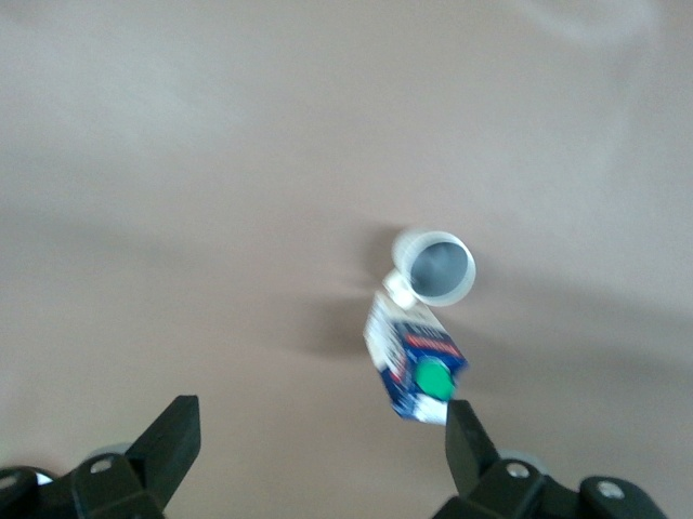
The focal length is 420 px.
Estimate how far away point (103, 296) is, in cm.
57.5
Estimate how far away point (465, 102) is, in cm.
55.0
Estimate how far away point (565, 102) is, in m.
0.56
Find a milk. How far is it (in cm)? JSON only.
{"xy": [417, 368], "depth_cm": 40.7}
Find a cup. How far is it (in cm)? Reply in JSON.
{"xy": [433, 267], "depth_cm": 58.8}
